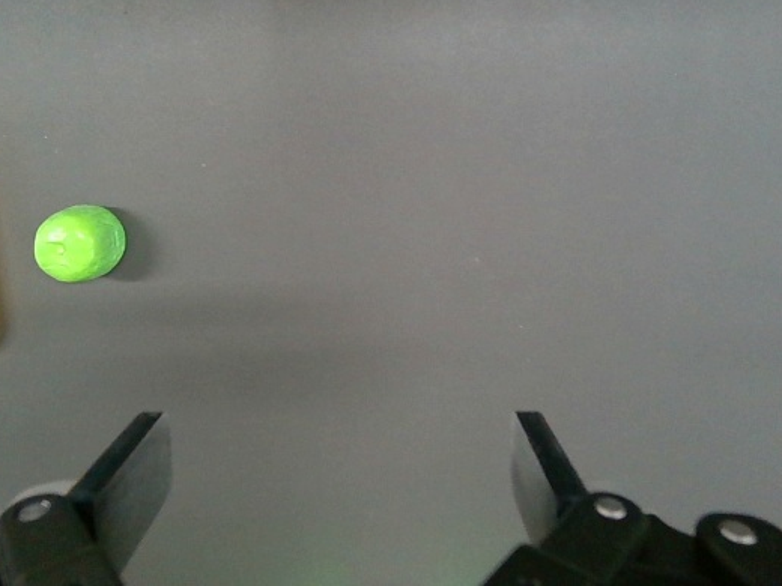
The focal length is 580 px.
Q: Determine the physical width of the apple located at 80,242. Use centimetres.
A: 9 centimetres
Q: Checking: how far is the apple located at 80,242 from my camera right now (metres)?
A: 0.54 metres
